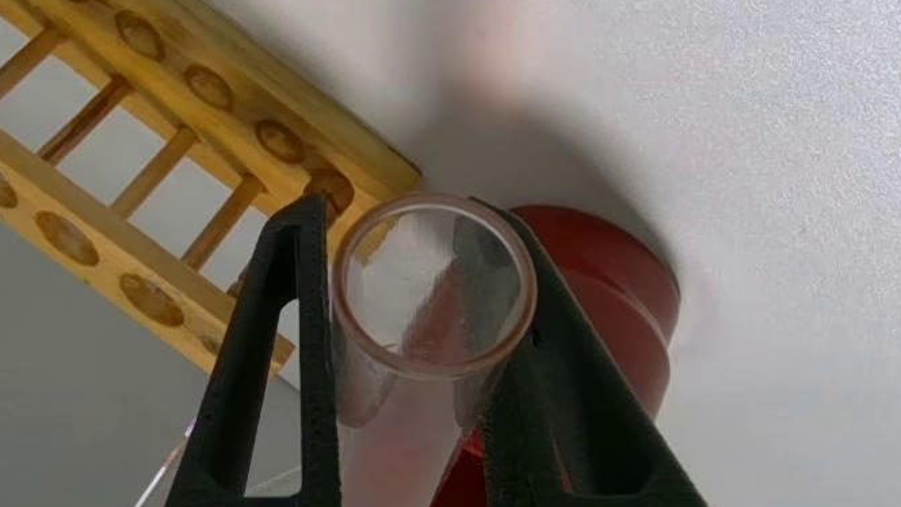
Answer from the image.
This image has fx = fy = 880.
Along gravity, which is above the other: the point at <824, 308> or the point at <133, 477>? the point at <133, 477>
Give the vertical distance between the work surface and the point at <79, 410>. approx. 7.8 cm
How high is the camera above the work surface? approx. 17.7 cm
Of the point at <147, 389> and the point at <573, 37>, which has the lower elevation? the point at <573, 37>
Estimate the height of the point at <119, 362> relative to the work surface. approx. 4.7 cm
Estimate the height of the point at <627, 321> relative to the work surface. approx. 3.0 cm
